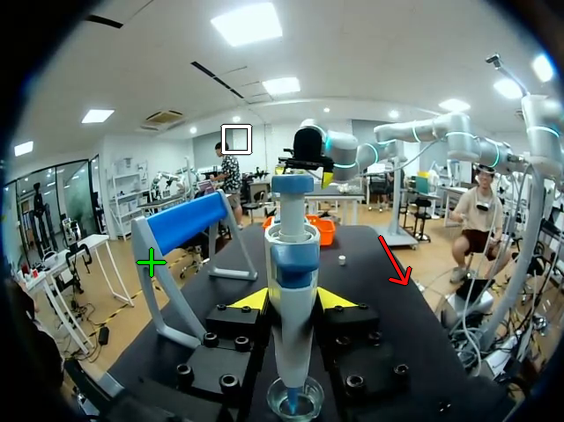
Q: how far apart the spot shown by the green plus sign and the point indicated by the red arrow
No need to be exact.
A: roughly 598 mm
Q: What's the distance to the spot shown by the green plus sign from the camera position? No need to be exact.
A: roughly 219 mm
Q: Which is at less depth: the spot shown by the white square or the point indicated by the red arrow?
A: the point indicated by the red arrow
